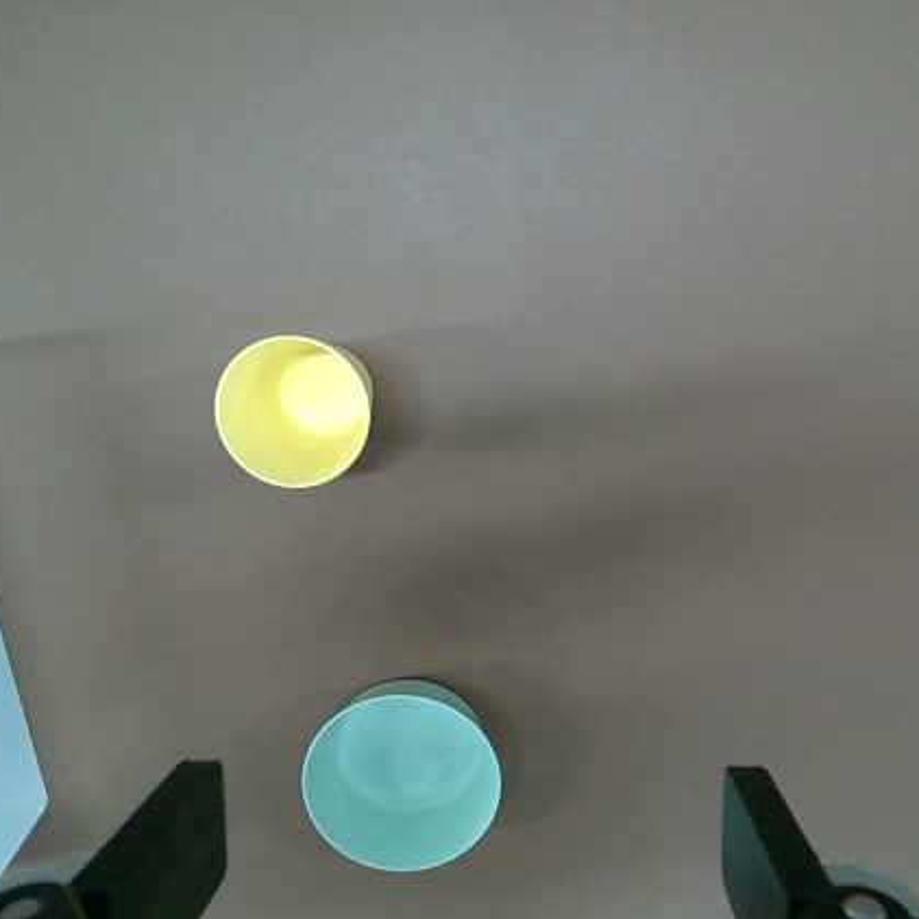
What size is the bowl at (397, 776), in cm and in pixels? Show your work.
Actual size ~ 11.4 cm
Edges: (327, 840), (479, 723)
Size in pixels = sqrt((479 - 327)**2 + (840 - 723)**2) = 192 px
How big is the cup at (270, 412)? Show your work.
Actual size ~ 8.4 cm
Edges: (214, 412), (371, 412)
Size in pixels = 371 - 214 = 157 px
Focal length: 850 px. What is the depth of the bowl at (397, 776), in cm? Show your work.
Distance = focal length * actual size / size in pixels = 850 * 11.4 / 192 = 50.5 cm
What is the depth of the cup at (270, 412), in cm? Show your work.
Distance = focal length * actual size / size in pixels = 850 * 8.4 / 157 = 45.5 cm
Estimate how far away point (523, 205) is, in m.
0.48
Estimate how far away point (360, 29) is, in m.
0.45
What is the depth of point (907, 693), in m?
0.55
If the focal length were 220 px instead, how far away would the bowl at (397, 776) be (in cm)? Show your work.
Distance = focal length * actual size / size in pixels = 220 * 11.4 / 192 = 13.1 cm
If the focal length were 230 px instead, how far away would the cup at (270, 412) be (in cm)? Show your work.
Distance = focal length * actual size / size in pixels = 230 * 8.4 / 157 = 12.3 cm
